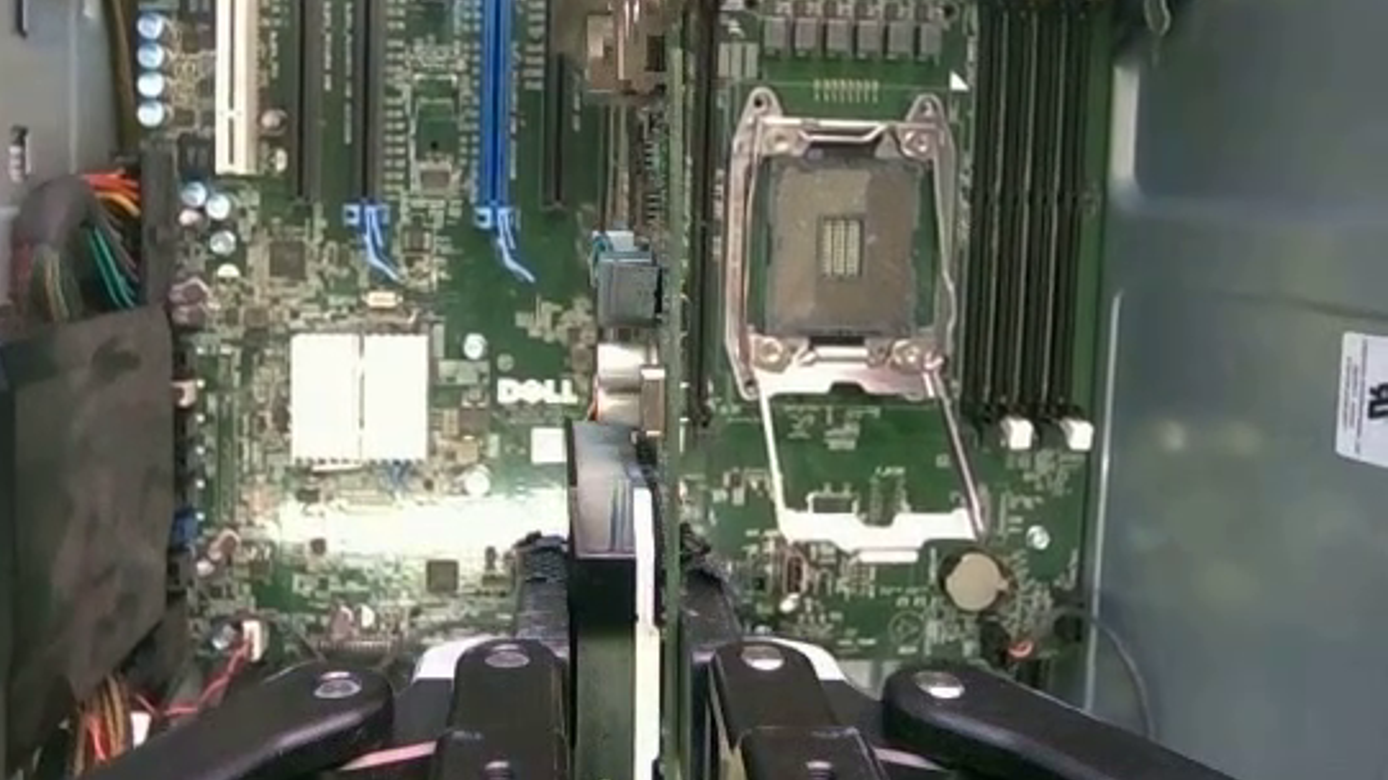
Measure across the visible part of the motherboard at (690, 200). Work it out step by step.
True span ~ 30.3 cm
Edge pixels: (179, 198), (1098, 203)
Span in the image = sqrt((1098 - 179)**2 + (203 - 198)**2) = 919 px
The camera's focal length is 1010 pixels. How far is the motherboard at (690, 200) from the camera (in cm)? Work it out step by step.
Depth = focal length * true span / span in the image = 1010 * 30.3 / 919 = 33.3 cm
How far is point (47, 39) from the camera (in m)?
0.28
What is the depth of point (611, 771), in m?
0.13
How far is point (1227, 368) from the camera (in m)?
0.28
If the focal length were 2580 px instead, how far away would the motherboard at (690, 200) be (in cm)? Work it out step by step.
Depth = focal length * true span / span in the image = 2580 * 30.3 / 919 = 85.1 cm
